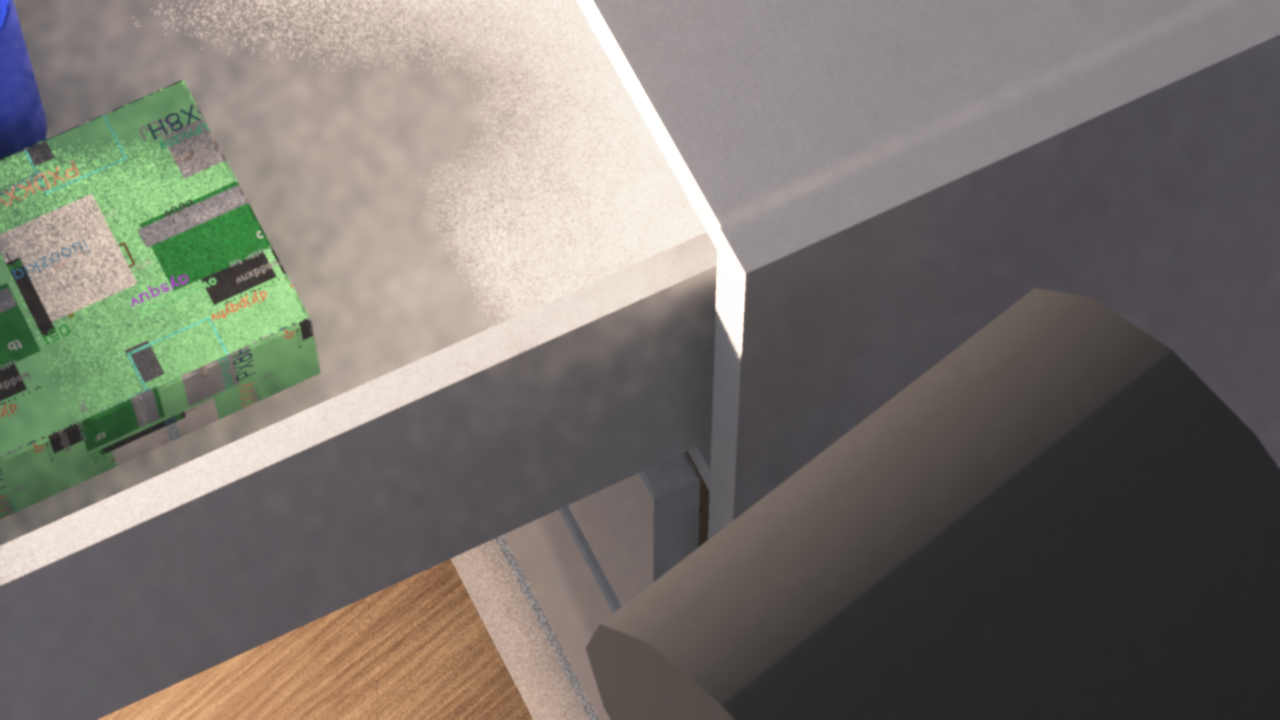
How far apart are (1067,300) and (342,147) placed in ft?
0.806

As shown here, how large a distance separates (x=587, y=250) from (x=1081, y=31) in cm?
15.9

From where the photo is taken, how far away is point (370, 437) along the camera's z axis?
84.0 cm

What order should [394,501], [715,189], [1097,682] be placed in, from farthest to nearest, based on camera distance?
[394,501], [715,189], [1097,682]

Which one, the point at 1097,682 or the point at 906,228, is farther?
the point at 906,228

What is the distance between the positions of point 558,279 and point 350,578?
92mm

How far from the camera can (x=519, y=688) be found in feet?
4.237

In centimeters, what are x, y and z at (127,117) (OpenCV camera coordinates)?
(-11.7, -5.6, 92.9)

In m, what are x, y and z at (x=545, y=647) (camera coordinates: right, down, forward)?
(-0.028, 0.085, 1.200)

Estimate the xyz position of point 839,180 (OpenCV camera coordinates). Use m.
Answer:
(0.040, -0.036, 0.818)

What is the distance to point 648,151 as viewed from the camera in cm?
95.8

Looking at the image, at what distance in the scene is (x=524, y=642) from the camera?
123.7 cm

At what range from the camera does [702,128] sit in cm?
82.3

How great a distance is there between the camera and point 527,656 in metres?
1.244

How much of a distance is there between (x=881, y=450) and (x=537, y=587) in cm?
42.1

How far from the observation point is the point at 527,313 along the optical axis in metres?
0.843

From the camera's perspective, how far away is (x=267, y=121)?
96.1 centimetres

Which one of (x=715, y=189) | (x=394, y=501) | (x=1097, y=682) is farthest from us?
(x=394, y=501)

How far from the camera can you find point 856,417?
2.966ft

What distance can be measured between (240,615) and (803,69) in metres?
0.177

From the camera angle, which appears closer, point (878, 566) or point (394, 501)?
point (878, 566)

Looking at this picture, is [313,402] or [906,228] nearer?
[906,228]

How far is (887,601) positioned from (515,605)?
503mm
